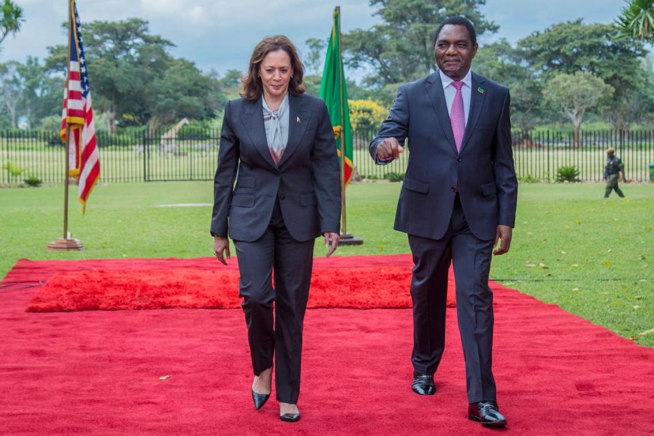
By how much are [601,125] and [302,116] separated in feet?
221

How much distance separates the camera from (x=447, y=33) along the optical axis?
4570mm

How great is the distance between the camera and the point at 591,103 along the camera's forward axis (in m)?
55.5

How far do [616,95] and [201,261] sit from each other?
2008 inches

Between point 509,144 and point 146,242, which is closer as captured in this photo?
point 509,144

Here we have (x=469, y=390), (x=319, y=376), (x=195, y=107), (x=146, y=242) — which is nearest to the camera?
(x=469, y=390)

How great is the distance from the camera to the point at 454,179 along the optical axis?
463cm

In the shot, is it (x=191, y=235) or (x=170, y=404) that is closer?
(x=170, y=404)

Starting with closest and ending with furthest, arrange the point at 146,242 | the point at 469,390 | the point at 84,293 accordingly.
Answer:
the point at 469,390 < the point at 84,293 < the point at 146,242

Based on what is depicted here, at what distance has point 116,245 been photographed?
44.2ft

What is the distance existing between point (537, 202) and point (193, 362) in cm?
1638

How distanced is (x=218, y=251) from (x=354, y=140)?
1753 inches

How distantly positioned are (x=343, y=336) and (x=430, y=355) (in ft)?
5.29

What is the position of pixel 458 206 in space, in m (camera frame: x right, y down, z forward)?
(0.68, -0.06, 4.65)

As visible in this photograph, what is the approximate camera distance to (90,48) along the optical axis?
71562 millimetres

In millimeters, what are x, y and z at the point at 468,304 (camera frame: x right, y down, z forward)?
(698, 429, 4434)

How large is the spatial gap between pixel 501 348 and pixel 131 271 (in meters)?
5.05

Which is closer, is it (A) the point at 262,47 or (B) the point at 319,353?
(A) the point at 262,47

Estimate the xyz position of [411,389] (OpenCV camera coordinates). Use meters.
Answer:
(0.46, 0.94, 4.92)

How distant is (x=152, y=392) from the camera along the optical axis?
4.88 meters

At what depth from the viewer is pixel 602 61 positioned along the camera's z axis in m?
56.1

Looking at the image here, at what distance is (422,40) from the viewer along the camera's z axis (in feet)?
198

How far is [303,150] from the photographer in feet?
14.8
